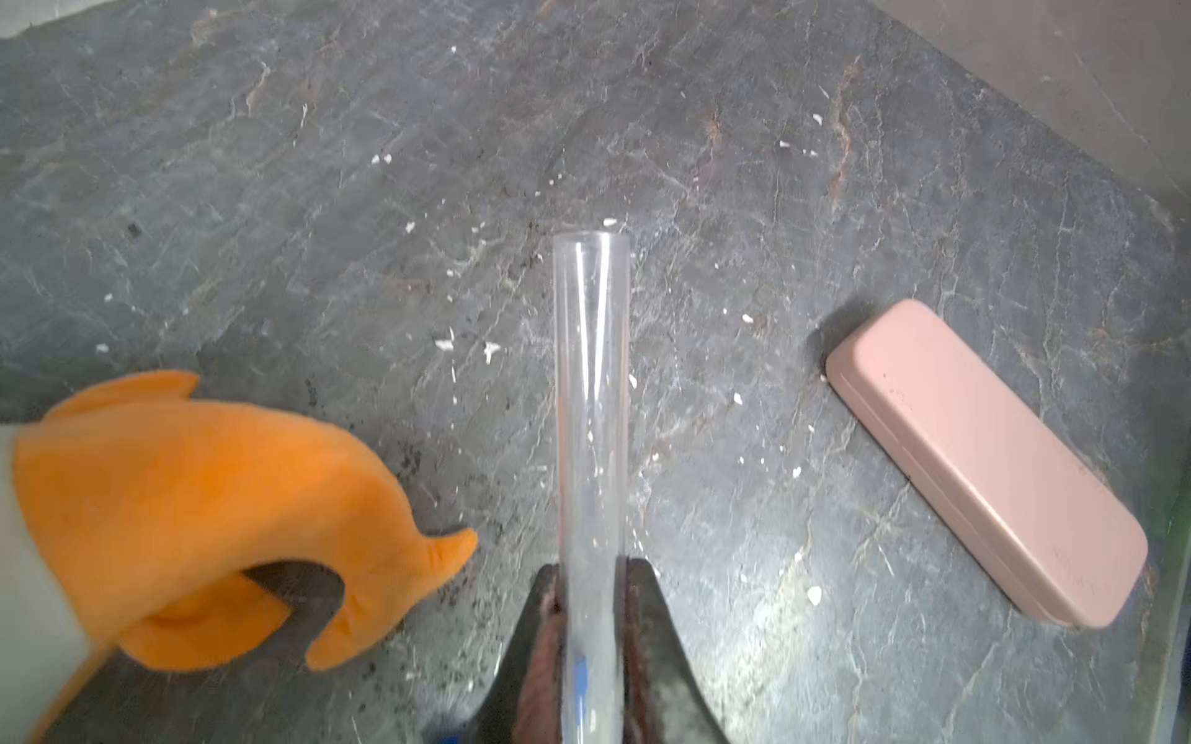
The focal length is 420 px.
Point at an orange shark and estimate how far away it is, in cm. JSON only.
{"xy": [193, 502], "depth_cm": 13.9}
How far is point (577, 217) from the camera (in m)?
0.27
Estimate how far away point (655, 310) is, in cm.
25.3
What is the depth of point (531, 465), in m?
0.21
